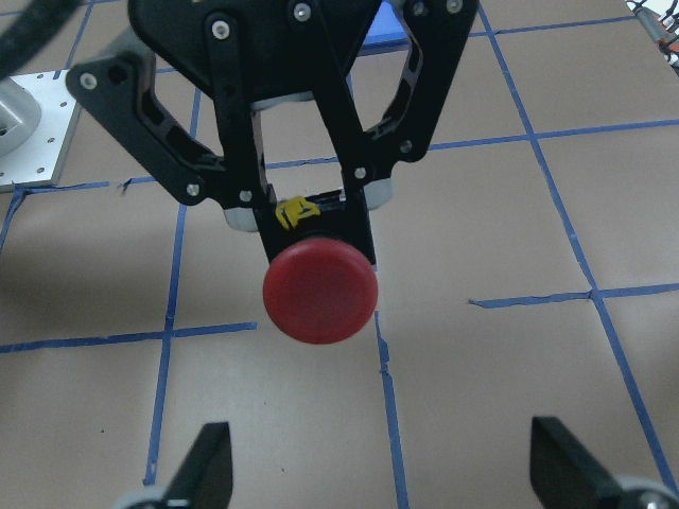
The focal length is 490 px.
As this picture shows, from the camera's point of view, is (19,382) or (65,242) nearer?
(19,382)

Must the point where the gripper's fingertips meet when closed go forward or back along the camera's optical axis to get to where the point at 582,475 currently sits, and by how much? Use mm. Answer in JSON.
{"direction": "back", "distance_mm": 46}

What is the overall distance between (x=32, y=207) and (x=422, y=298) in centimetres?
52.7

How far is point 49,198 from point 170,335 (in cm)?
28.9

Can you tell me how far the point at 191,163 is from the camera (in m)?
0.197

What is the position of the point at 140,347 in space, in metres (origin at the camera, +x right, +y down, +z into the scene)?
(-0.218, 0.100, 0.536)

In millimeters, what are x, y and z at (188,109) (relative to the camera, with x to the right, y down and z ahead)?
(-228, -219, 738)

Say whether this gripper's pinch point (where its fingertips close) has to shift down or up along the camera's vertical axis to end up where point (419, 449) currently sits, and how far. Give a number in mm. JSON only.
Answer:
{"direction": "down", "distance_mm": 123}

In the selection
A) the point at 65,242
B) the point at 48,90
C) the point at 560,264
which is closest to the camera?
the point at 560,264

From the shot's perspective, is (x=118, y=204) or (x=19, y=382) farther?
(x=118, y=204)

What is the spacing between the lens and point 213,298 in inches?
22.16

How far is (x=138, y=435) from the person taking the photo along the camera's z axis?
486 millimetres

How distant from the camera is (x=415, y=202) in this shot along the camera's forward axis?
24.40 inches

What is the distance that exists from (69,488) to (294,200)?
42.7 cm

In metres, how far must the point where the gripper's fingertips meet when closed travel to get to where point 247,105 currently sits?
0.124

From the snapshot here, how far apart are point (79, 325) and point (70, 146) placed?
30.1 centimetres

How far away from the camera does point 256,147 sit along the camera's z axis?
0.194 m

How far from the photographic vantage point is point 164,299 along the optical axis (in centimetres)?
56.6

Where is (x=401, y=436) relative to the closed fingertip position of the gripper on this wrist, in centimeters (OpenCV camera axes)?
(4.6, 11.4, 30.9)

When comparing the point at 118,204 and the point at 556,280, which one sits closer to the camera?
the point at 556,280

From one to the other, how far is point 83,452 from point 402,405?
0.316 m

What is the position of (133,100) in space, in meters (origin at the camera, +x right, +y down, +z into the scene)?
(-0.075, -0.056, 0.177)

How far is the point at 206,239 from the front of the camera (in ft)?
1.994

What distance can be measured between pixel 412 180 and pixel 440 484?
360mm

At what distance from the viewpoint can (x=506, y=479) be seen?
44.3 centimetres

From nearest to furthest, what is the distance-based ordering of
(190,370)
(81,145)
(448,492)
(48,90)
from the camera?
(448,492) → (190,370) → (81,145) → (48,90)

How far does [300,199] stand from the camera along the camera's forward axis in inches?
8.06
